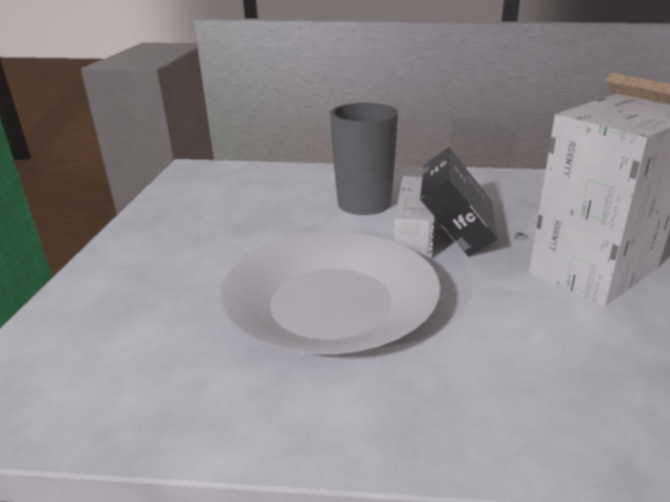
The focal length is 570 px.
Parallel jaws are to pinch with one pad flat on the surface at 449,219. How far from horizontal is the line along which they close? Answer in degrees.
0
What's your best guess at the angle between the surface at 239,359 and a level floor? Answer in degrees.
0
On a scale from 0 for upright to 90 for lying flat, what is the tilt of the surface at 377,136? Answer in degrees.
2
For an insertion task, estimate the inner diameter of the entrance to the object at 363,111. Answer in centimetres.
7
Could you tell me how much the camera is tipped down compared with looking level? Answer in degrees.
30
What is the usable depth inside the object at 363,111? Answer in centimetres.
10
